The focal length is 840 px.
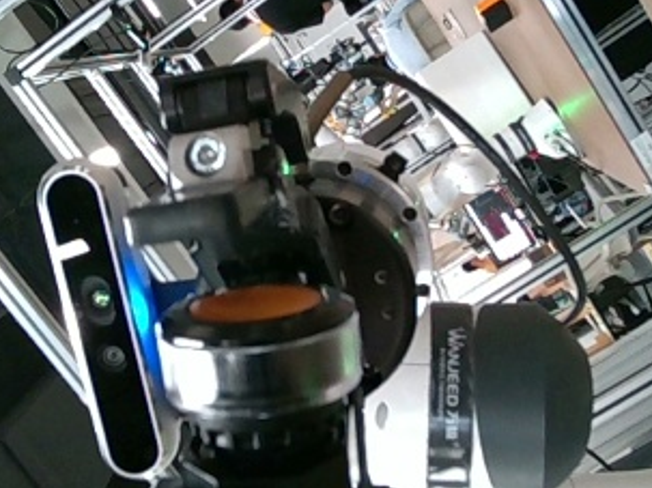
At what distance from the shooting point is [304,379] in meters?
0.142

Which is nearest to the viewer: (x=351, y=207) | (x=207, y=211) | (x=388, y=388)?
(x=207, y=211)

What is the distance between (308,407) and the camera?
0.143 m

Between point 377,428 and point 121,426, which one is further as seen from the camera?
point 377,428

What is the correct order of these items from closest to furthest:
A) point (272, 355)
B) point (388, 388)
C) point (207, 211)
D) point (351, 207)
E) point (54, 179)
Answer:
point (272, 355) → point (207, 211) → point (54, 179) → point (351, 207) → point (388, 388)

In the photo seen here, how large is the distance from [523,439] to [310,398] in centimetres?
20.3

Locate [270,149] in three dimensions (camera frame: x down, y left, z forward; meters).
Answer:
(-0.023, 0.014, 0.203)

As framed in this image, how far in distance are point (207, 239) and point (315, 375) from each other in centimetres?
5.3

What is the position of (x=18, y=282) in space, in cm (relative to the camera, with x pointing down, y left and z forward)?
(6.9, 55.2, 149.8)

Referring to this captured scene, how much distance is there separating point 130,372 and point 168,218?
76 millimetres

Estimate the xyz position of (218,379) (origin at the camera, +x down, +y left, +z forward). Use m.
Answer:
(0.023, 0.018, 0.141)

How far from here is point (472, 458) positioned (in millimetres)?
331

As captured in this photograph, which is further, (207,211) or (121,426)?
(121,426)

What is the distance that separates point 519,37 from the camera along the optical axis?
2.559 meters

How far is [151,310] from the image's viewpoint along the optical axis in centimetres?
23.6

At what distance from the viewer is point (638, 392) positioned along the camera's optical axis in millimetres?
1508

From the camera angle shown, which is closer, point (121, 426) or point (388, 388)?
point (121, 426)

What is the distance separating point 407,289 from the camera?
287 millimetres

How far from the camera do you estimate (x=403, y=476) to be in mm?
344

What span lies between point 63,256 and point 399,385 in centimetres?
14.9

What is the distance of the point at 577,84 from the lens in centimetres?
219.0

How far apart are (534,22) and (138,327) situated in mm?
2157

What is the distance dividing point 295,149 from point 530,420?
0.518 feet
